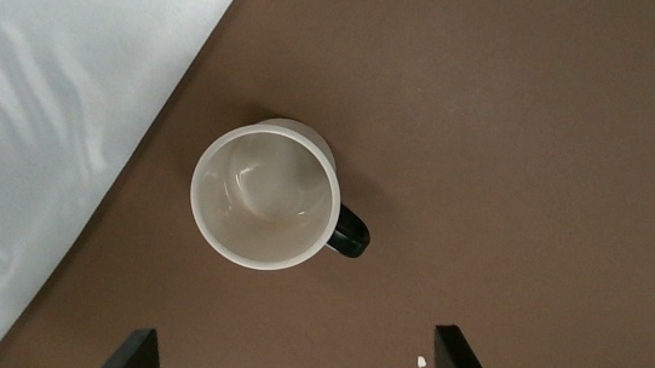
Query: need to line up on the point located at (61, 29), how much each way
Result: 196 millimetres left, 140 millimetres up.
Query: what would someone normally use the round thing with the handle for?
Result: it's normally used for drinking things like coffee or tea.
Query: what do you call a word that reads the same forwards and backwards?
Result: a palindrome
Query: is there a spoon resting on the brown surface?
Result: no, there isn't
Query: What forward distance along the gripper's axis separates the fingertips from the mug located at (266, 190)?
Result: 216 millimetres.
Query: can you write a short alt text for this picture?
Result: a white mug with a dark handle on a brown surface, seen from above.
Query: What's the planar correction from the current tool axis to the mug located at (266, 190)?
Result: 37 millimetres left, 13 millimetres up.
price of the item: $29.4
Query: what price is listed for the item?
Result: the listed price is $29.4.
